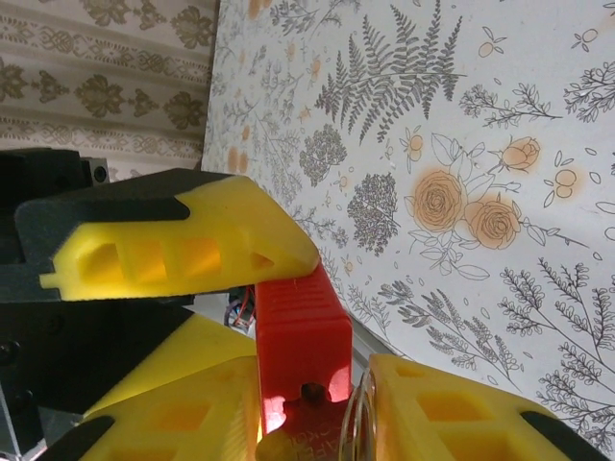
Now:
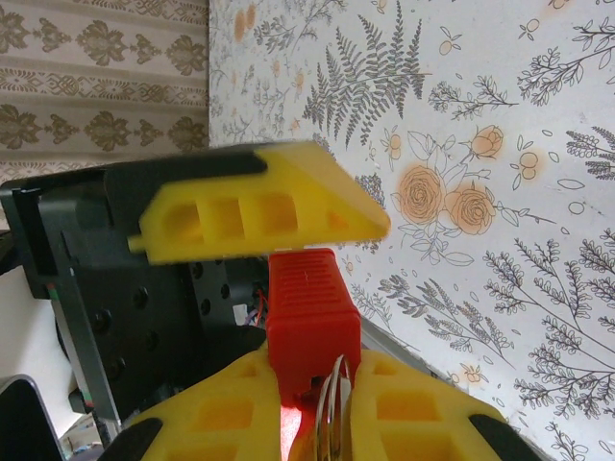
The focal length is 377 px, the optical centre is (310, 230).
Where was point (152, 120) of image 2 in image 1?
[148, 91]
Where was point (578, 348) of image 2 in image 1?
[596, 379]
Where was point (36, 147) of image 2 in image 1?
[21, 103]
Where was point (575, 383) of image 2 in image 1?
[588, 415]
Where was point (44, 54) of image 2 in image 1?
[40, 5]
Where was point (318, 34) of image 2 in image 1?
[343, 20]
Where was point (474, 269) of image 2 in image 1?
[488, 285]
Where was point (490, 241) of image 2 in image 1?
[511, 258]
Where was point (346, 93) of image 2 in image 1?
[367, 86]
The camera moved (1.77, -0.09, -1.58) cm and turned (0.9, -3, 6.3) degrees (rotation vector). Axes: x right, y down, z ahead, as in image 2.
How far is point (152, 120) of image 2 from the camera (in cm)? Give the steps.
In image 1: (148, 91)
Lens distortion: small
Without the rotation = (148, 91) rotated by (-0.9, 3, -6.3) degrees = (158, 118)
Shift in x = 158 - 152 = 6 px, too small to triangulate
Depth ≈ 68.2 cm
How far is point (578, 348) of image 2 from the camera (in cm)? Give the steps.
In image 1: (596, 379)
Lens distortion: small
Without the rotation = (596, 379) rotated by (-0.9, 3, -6.3) degrees = (646, 358)
Shift in x = 646 - 578 = 68 px
Pixels from centre = 646 - 310 = 336 px
Depth = (focal length · move right - pixels from centre · move ahead) / shift = (377 · 1.77 - 336 · (-1.58)) / 68 = (667.29 - (-530.88)) / 68 = 1198.17 / 68 = 17.6 cm
